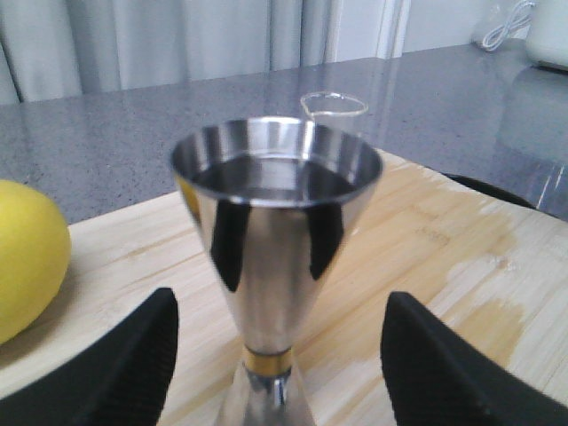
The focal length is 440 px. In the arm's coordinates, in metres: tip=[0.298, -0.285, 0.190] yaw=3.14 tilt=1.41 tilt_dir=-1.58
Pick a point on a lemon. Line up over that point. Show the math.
Lemon: pixel (34, 232)
Spot straight below the gripper: (278, 354)
Error right in the image ≈ -0.096 m
Error up in the image ≈ 0.059 m
Image right, in the arm's axes = (cos(yaw), sin(yaw)) = (cos(3.14), sin(3.14)) = (-1.000, 0.002)
Image up, in the arm's axes = (-sin(yaw), cos(yaw)) = (-0.002, -1.000)
Move = error right × image right + error up × image up = -0.096 × (-1.000, 0.002) + 0.059 × (-0.002, -1.000) = (0.096, -0.059) m
New position = tip + move = (0.298, -0.285) + (0.096, -0.059) = (0.394, -0.344) m
Length of the move = √(0.096² + (-0.059)²) = 0.113 m
Lined up before the move (within 0.02 m)? 0.113 ≥ 0.02, so no
